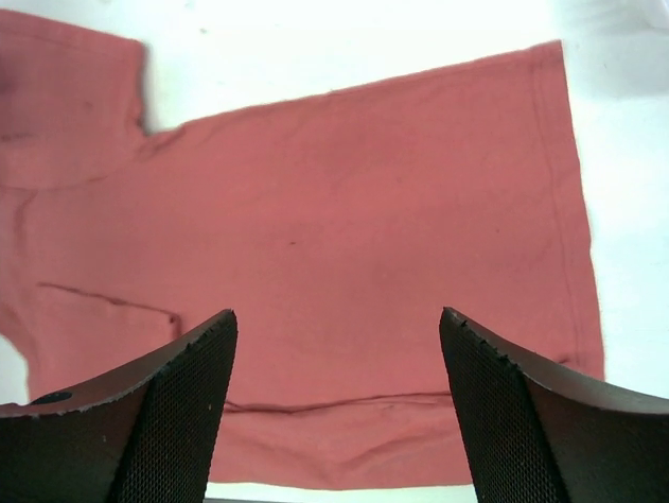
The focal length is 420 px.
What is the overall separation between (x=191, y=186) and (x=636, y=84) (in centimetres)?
38.8

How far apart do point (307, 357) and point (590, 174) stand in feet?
0.980

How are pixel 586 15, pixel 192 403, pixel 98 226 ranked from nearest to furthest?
1. pixel 192 403
2. pixel 586 15
3. pixel 98 226

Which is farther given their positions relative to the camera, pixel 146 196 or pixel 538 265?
pixel 146 196

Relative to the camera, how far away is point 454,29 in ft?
1.095

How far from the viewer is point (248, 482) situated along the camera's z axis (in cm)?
45.9

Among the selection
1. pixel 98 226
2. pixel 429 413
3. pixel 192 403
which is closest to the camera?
pixel 192 403

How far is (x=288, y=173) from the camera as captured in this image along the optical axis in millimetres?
384

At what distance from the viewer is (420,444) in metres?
0.405

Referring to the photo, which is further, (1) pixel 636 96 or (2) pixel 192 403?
(1) pixel 636 96

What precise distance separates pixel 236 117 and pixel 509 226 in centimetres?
26.2

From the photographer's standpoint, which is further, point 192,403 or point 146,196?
point 146,196

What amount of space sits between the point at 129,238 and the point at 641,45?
481mm

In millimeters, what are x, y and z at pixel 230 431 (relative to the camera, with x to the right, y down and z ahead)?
(-113, 196, 452)

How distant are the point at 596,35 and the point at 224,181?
0.332 m

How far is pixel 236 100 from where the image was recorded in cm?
38.3

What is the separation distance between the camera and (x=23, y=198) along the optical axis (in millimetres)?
454

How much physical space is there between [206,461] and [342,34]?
0.342m

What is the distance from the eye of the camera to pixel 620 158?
0.325 metres

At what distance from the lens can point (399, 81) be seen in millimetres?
350

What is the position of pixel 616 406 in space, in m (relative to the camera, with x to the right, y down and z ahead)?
(0.044, 0.024, 0.063)

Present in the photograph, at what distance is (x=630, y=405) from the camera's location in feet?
0.209

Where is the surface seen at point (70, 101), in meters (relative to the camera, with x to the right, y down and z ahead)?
(-0.264, -0.150, 0.420)
